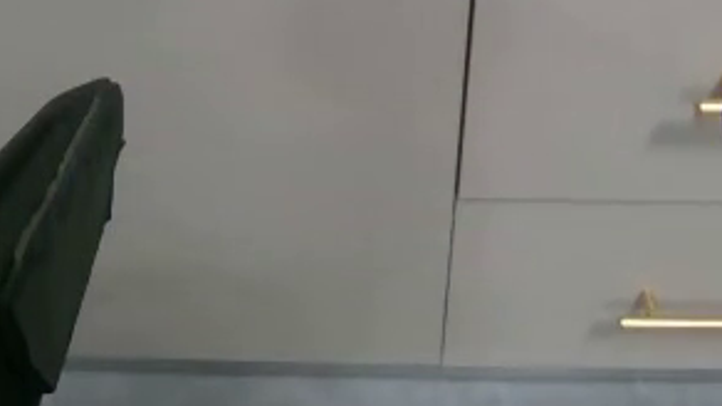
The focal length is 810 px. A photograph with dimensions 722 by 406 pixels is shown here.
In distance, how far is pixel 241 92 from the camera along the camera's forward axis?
17.78 inches

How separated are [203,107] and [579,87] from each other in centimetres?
21.1

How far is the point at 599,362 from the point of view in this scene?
2.147 ft

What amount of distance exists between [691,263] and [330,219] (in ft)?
0.811

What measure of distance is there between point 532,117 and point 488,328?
0.221m

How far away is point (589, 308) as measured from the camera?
0.598 m

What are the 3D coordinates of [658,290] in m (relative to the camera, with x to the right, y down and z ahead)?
(0.212, 0.061, 0.579)

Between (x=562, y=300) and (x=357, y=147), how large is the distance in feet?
0.693

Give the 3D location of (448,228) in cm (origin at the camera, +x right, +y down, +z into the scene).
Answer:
(5.8, 1.6, 53.4)

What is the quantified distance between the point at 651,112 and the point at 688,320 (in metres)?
0.197

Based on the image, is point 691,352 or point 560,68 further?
point 691,352

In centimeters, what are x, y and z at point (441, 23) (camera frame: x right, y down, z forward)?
(4.2, -9.2, 40.9)

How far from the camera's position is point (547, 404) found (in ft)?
2.419

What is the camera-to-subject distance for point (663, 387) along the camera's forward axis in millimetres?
747

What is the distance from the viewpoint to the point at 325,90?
44.8 centimetres

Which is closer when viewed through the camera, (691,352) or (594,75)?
(594,75)

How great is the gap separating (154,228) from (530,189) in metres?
0.250

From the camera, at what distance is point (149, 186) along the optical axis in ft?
1.700

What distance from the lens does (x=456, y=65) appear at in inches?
16.91

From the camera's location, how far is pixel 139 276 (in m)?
0.594
